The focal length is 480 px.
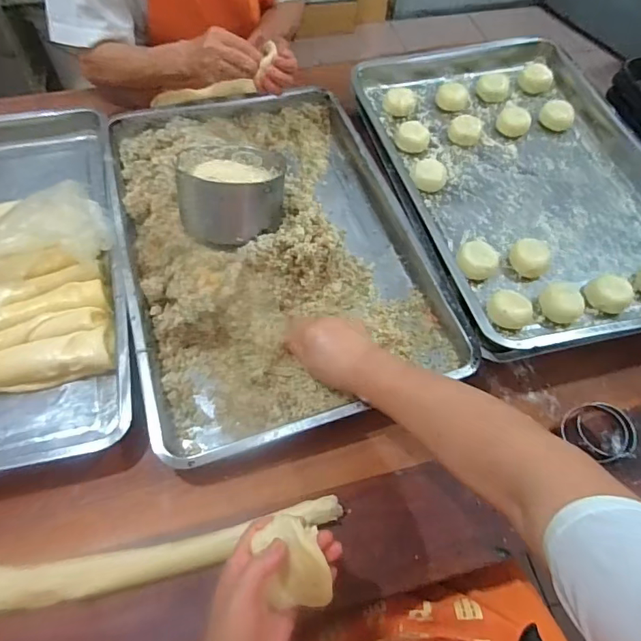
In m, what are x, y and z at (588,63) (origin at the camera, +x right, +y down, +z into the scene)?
(1.126, -1.070, 2.091)

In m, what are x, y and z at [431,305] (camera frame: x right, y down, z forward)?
(0.148, -0.018, 0.640)

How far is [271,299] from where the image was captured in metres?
0.622

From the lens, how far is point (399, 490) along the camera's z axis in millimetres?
533

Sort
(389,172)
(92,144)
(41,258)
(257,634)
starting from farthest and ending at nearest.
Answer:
1. (92,144)
2. (389,172)
3. (41,258)
4. (257,634)

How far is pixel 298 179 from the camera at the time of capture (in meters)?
0.784

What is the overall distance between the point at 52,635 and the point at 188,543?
146 millimetres

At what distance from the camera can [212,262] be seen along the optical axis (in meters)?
0.607

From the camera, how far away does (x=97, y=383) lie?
1.942ft

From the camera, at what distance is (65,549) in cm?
50.2

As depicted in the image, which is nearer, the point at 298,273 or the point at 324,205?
the point at 298,273

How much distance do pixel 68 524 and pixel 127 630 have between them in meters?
0.134

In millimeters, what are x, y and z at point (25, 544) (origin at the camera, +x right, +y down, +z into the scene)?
(-319, 244, 502)

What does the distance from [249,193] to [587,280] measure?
18.38 inches

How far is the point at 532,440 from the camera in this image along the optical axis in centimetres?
35.8

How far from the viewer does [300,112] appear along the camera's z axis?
0.845m

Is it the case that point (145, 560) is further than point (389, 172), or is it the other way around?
point (389, 172)

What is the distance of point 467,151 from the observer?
803 mm

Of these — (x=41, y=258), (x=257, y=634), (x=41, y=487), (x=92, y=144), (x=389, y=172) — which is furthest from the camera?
(x=92, y=144)

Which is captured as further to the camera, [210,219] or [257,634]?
[210,219]

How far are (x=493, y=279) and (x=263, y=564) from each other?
46.6 centimetres

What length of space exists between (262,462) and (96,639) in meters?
0.230

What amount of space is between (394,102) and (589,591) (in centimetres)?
77.2
